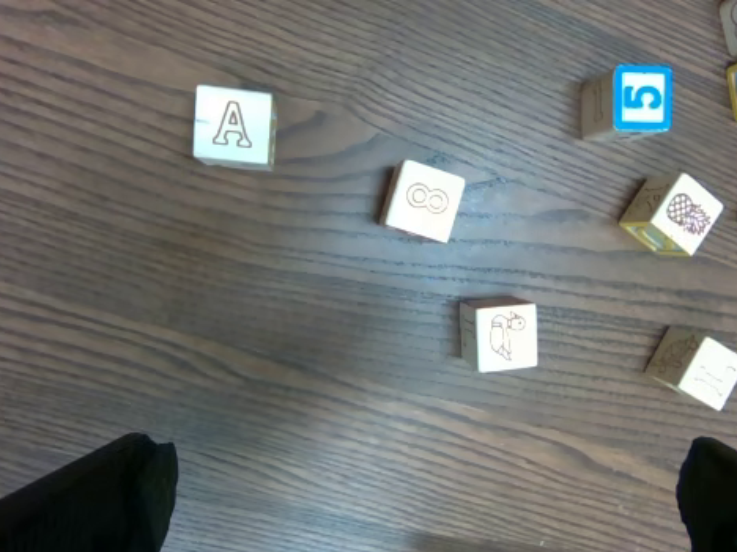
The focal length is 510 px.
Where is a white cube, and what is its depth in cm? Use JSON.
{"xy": [235, 112], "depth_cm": 21.0}
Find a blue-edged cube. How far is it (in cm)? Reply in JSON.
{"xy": [630, 95], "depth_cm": 23.8}
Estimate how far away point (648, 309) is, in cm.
28.5
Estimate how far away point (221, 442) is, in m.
0.251
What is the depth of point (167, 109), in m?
0.233
